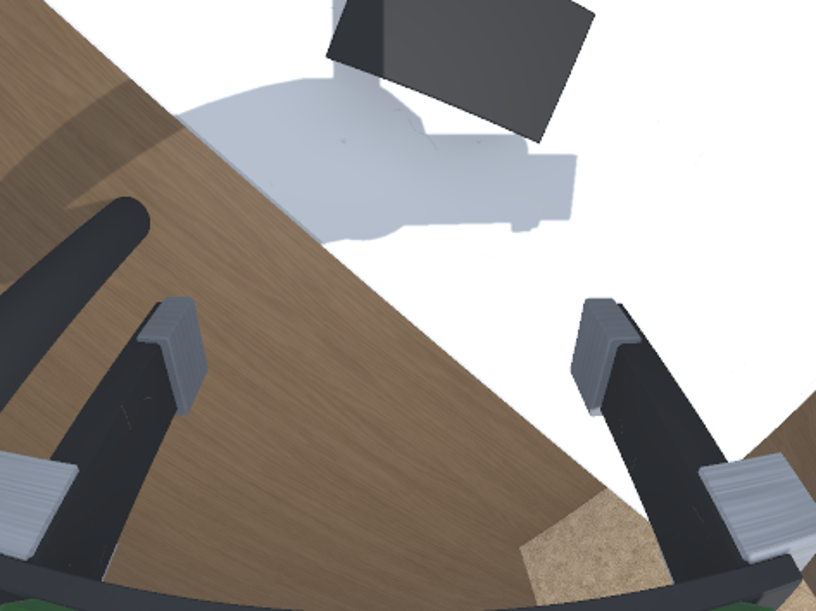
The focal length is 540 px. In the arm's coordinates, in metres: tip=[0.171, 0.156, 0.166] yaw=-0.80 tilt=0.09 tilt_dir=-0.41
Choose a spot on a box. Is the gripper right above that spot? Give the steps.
Box: pixel (459, 28)
Going straight down, the gripper lands at: (372, 228)
Offset right in the picture: about 0.024 m
Offset up in the picture: about 0.077 m
Picture right, in the arm's axes = (cos(yaw), sin(yaw)) = (cos(-0.80), sin(-0.80)) = (0.697, -0.717)
Picture up, in the arm's axes = (-sin(yaw), cos(yaw)) = (0.717, 0.697)
Move = offset right * picture right + offset up * picture up = 0.024 * (0.697, -0.717) + 0.077 * (0.717, 0.697) = (0.072, 0.036) m
Target = tip + move = (0.171, 0.156) + (0.072, 0.036) = (0.243, 0.192) m
Length of the move = sqrt(0.072^2 + 0.036^2) = 0.080 m
Lined up (within 0.02 m)? 0.080 >= 0.02, so no
